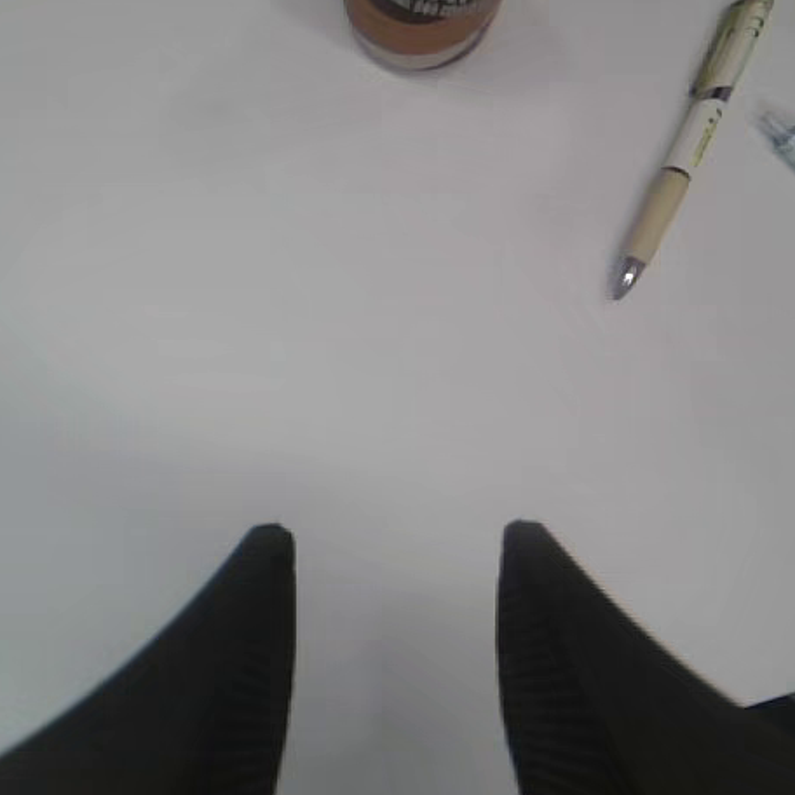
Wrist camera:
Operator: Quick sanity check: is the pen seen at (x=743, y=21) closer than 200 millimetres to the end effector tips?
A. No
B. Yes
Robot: A.
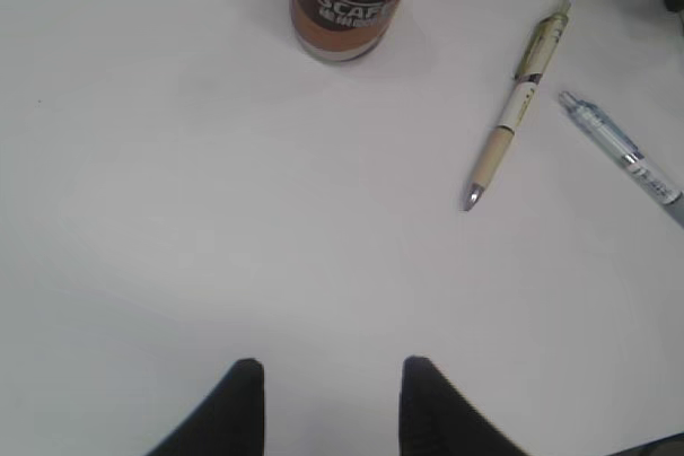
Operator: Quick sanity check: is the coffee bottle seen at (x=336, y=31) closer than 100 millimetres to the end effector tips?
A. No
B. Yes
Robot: A.
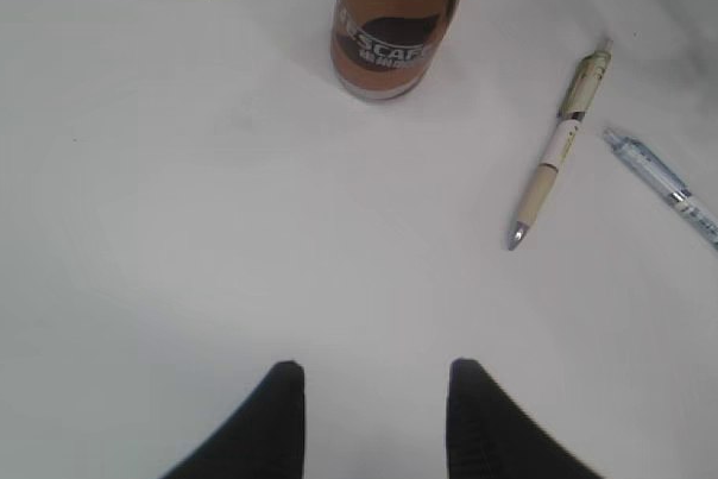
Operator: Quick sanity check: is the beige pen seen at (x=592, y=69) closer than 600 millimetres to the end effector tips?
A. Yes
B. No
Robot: A.
